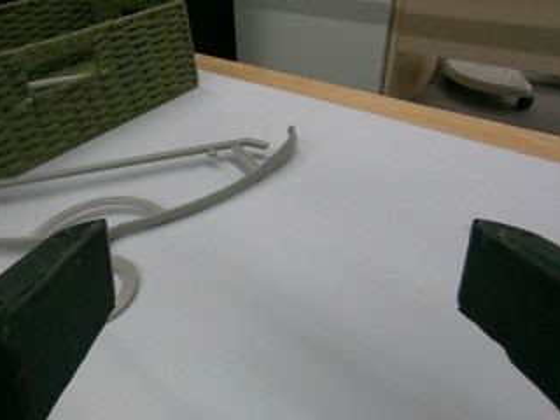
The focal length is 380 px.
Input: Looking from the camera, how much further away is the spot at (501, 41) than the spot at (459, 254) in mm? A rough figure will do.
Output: 931mm
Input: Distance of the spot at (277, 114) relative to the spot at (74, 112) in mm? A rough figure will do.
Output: 242mm
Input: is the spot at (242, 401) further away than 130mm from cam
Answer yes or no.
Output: Yes
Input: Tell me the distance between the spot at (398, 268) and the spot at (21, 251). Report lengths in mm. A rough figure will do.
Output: 311mm
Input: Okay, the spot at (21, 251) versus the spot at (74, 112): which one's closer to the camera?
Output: The spot at (21, 251)
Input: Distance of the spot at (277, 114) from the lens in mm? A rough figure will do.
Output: 479mm
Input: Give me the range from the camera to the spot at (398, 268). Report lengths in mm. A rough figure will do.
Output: 289mm
